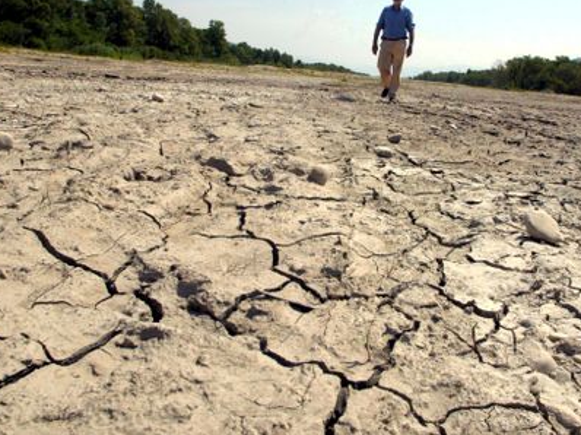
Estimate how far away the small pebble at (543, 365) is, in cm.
145.6
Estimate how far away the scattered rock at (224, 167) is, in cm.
282.2
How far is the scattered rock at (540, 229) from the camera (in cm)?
230.7
